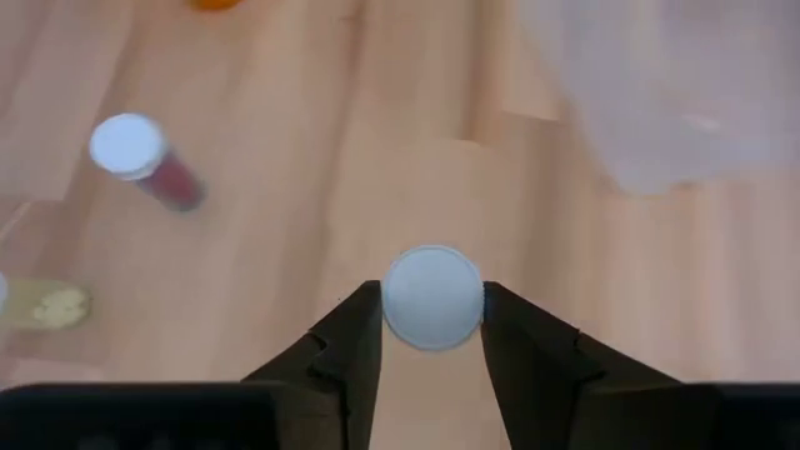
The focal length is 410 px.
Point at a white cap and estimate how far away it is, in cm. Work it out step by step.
Pixel: (431, 285)
Opposite edges: (432, 245), (432, 350)
Size in pixels = 350 - 245 = 105 px
Actual size ~ 2.6 cm
Depth = focal length * actual size / size in pixels = 410 * 2.6 / 105 = 10.2 cm
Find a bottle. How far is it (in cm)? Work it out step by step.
Pixel: (43, 304)
Opposite edges: (40, 328), (46, 280)
Size in pixels = sqrt((46 - 40)**2 + (328 - 280)**2) = 48 px
Actual size ~ 2.2 cm
Depth = focal length * actual size / size in pixels = 410 * 2.2 / 48 = 18.8 cm
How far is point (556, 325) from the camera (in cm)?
7.8
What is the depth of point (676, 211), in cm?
25.8
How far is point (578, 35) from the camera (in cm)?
28.3
